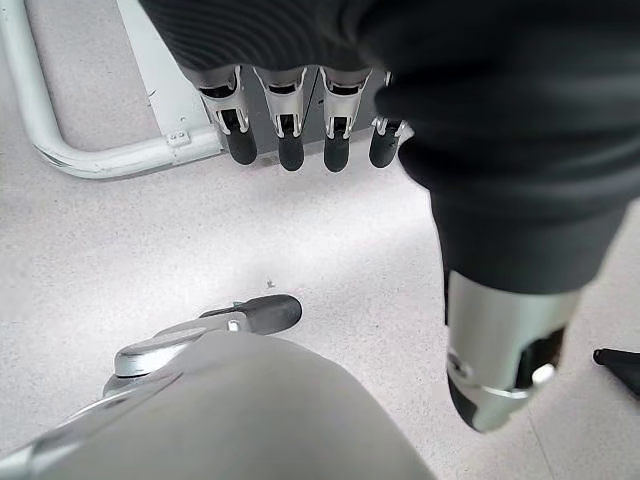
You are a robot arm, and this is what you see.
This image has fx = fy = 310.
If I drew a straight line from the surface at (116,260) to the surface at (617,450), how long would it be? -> The straight-line distance between the surface at (116,260) and the surface at (617,450) is 1.062 meters.
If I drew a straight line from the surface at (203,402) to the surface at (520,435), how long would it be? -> The straight-line distance between the surface at (203,402) and the surface at (520,435) is 0.703 meters.
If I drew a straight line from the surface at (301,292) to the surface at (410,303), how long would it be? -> The straight-line distance between the surface at (301,292) and the surface at (410,303) is 0.216 meters.
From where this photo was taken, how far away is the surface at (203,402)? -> The z-distance from the camera to the surface at (203,402) is 0.136 meters.
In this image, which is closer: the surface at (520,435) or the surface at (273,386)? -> Looking at the surface at (520,435) and the surface at (273,386), the camera sits closer to the surface at (273,386).
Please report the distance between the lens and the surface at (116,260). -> In camera coordinates, the surface at (116,260) has a depth of 0.540 meters.
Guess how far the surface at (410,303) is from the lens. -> The distance from the camera to the surface at (410,303) is 0.617 meters.
